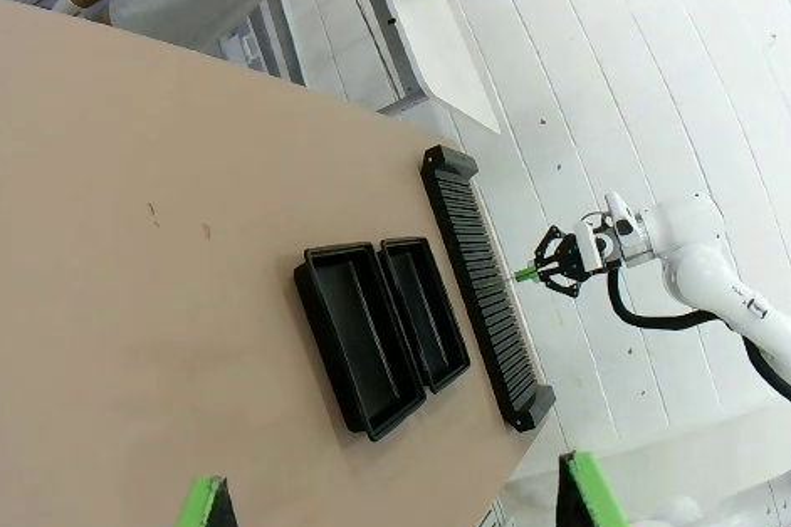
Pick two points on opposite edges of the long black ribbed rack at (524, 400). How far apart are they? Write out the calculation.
True size: about 48.1 cm
Opposite edges: (440, 147), (535, 427)
Apparent size = sqrt((535 - 440)^2 + (427 - 147)^2) = 296 px
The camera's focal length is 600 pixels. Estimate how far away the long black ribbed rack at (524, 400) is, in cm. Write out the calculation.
Depth = focal length * true size / apparent size = 600 * 48.1 / 296 = 97.5 cm
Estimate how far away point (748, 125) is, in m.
1.753
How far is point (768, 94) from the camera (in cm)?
170.9
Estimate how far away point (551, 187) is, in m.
2.069
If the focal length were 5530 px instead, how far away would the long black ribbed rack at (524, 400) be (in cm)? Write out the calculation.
Depth = focal length * true size / apparent size = 5530 * 48.1 / 296 = 898.6 cm
